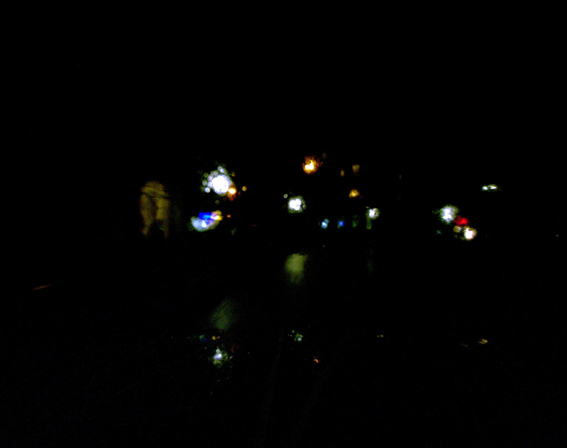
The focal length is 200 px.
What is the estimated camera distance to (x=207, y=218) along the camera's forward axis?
25.7 meters

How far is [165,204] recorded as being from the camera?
10.1 meters

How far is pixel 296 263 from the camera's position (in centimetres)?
895

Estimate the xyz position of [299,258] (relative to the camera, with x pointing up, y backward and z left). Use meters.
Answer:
(-1.63, -10.25, -0.78)

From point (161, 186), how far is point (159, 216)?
3319 millimetres

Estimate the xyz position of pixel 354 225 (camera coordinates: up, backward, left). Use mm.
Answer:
(64, -36713, -12821)

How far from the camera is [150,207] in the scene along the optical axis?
14.3 meters

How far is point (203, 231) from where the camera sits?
25299mm

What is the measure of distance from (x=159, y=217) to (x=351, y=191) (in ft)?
85.4

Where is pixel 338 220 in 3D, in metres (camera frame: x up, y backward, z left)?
(0.79, -29.19, -7.89)

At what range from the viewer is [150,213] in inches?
563

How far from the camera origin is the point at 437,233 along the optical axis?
36.4 metres

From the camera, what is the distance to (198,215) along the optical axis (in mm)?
23682

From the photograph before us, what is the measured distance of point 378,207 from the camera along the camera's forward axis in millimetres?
31933
